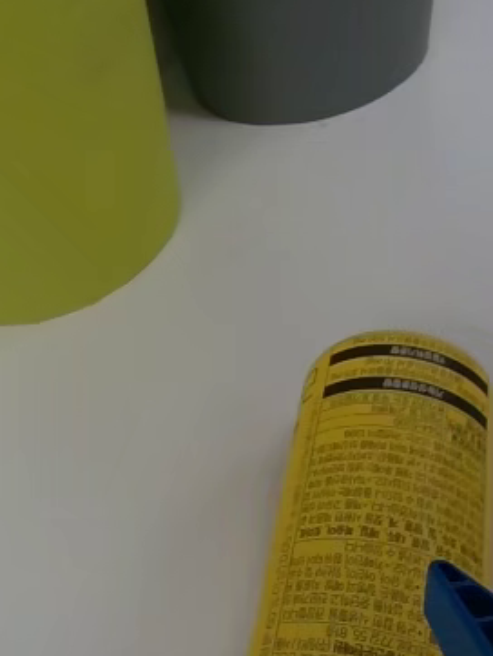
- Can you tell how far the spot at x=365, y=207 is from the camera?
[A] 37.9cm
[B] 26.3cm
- [A]
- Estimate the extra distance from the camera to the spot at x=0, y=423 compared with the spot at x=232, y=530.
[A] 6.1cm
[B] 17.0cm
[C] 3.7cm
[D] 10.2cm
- [A]
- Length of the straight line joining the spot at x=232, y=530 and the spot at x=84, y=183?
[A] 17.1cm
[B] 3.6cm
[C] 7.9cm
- [A]
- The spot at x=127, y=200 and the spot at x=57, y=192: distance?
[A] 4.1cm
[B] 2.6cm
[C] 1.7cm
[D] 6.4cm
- [A]
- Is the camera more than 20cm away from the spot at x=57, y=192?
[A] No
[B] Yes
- [B]
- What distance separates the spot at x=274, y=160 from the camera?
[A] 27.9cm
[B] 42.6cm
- [B]
